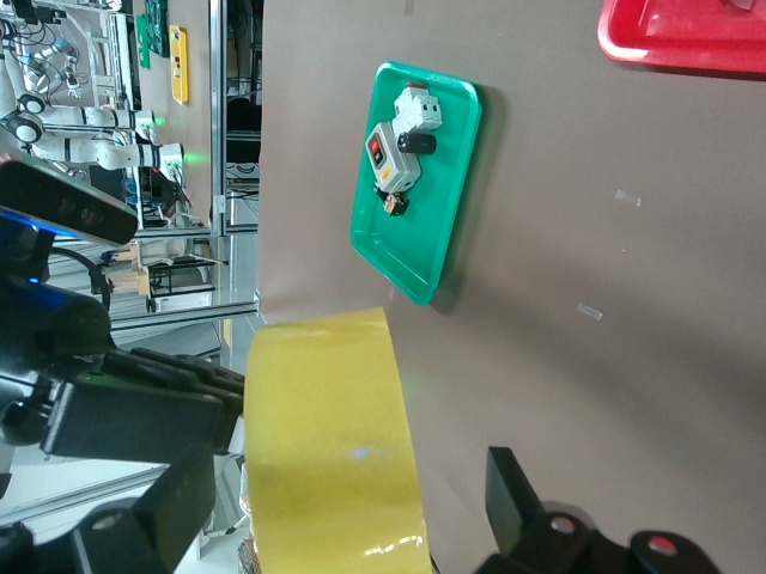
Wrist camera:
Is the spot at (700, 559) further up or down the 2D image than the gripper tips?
down
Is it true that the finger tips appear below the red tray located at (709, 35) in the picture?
yes
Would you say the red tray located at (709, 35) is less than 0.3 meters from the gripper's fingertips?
no
